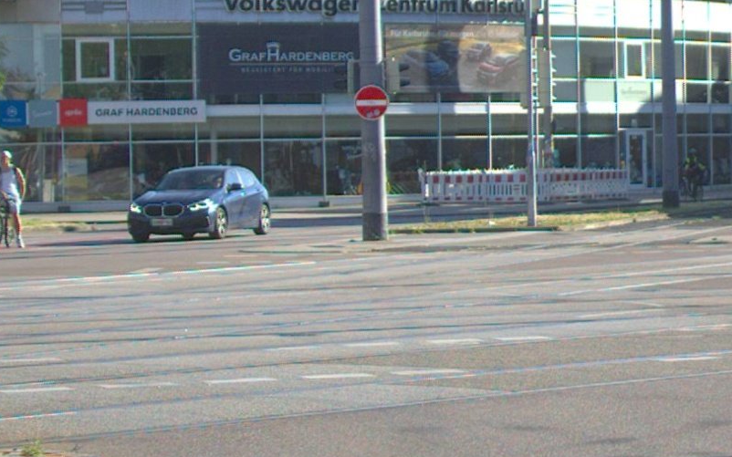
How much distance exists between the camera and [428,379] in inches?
848

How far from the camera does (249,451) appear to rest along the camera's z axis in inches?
644

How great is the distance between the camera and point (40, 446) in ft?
55.6

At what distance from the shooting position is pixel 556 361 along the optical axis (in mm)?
23093

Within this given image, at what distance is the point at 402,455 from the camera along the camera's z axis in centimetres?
1638

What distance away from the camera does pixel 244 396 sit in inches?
796

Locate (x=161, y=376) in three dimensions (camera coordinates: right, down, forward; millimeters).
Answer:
(-1450, 1041, 22243)

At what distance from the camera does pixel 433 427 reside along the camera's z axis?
17870mm

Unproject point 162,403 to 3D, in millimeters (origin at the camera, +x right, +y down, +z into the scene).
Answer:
(-1262, 1083, 19539)

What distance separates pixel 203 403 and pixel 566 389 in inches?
97.0

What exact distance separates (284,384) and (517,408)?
2443 mm

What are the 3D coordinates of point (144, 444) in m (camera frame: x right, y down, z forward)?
(-1.18, 1.15, 16.86)

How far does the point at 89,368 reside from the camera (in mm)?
23077

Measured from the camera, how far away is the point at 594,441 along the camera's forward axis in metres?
17.0
